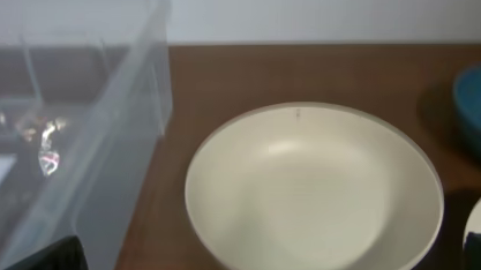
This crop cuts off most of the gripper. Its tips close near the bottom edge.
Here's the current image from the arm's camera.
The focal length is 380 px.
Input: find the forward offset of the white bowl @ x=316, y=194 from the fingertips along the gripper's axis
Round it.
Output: 9 inches more.
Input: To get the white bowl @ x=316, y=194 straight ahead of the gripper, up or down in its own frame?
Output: Move down.
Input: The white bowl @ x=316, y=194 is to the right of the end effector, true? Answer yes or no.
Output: Yes.
